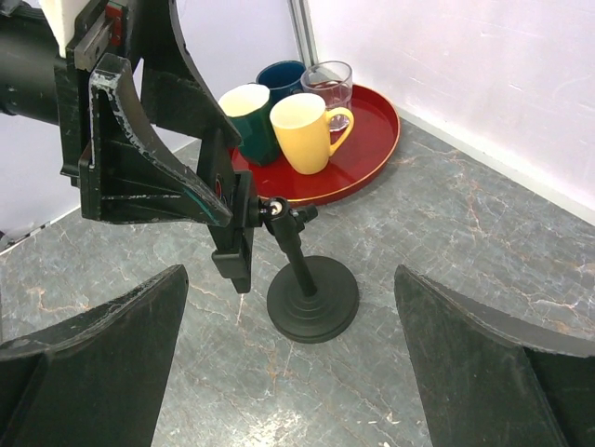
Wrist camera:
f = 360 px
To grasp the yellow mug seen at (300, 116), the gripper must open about 11.3 centimetres.
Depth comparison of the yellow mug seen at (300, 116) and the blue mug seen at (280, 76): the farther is the blue mug.
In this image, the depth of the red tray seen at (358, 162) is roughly 57.3 centimetres.
